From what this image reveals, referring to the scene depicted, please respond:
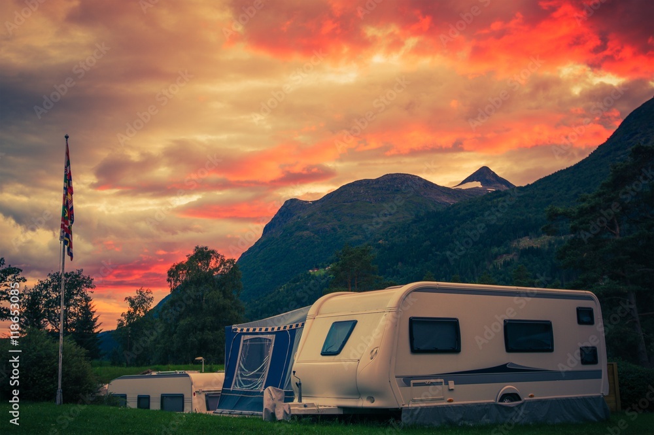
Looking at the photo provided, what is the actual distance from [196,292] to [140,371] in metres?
21.1

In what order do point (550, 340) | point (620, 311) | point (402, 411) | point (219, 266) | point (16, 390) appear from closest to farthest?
1. point (402, 411)
2. point (550, 340)
3. point (16, 390)
4. point (620, 311)
5. point (219, 266)

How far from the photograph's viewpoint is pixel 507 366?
14.3 metres

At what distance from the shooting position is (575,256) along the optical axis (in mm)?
41000

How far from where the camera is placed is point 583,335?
15.7m

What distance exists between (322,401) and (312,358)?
3.76 ft

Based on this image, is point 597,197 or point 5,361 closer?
point 5,361

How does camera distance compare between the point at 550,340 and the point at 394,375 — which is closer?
the point at 394,375

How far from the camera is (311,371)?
1439cm

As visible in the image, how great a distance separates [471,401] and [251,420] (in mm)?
5230

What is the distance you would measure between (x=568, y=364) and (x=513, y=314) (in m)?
2.09

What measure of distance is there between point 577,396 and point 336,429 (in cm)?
693

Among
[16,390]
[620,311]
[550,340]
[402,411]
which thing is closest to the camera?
[402,411]

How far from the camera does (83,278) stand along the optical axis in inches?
3034

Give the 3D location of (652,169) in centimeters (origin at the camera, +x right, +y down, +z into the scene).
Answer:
(2279, -334, 4156)

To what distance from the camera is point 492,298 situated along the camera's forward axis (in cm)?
1471

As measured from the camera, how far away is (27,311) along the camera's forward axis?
65625 millimetres

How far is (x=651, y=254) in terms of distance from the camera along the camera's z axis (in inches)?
1522

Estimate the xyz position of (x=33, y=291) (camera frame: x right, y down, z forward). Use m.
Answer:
(-33.83, 8.52, 68.44)

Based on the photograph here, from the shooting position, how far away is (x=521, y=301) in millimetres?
15047

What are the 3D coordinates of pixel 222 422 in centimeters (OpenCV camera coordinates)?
(-232, 453, 1309)

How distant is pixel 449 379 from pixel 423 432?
1.80m
